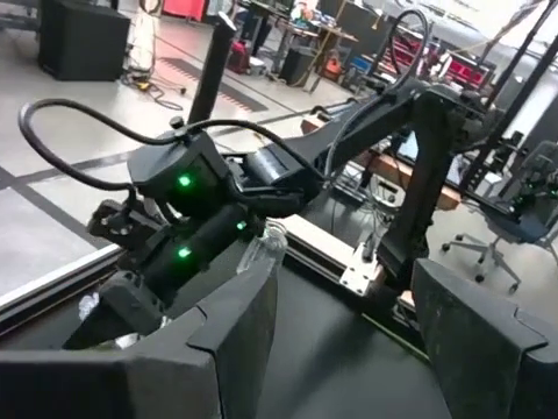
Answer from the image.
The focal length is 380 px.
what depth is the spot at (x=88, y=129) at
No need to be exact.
That's 272 cm.
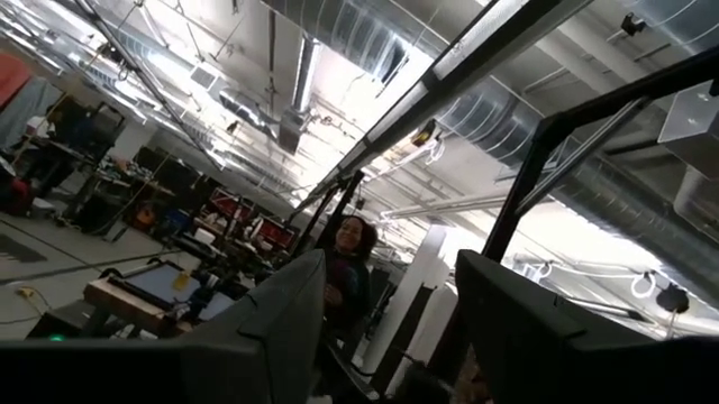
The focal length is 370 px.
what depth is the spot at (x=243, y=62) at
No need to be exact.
That's 458 cm.
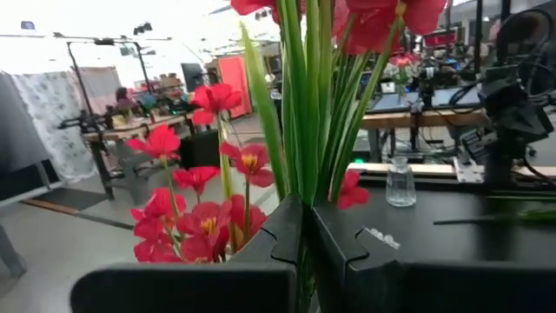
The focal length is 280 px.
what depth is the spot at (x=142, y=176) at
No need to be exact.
That's 357 cm.
